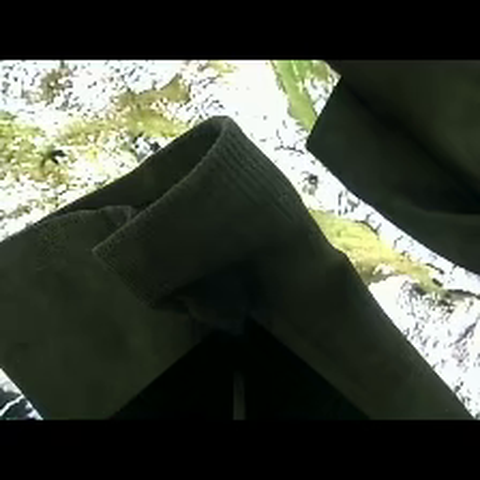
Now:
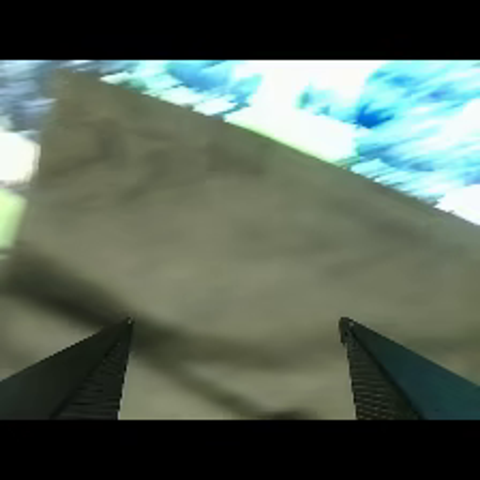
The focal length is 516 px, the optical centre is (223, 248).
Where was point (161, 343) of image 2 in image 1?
out of view
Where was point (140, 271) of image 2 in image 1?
out of view
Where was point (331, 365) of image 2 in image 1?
out of view
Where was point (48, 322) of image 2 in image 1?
out of view
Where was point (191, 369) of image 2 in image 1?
out of view
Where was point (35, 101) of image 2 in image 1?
out of view
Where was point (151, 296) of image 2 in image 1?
out of view
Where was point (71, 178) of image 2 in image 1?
out of view
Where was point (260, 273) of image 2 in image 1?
out of view
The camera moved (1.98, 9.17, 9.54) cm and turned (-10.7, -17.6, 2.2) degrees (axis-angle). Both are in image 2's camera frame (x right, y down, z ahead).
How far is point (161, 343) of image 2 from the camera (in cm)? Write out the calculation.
Match in image 1: out of view, so can't triangulate
Depth by eye: about 28.2 cm
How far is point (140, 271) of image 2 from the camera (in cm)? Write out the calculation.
Match in image 1: out of view, so can't triangulate
Depth by eye: about 27.5 cm
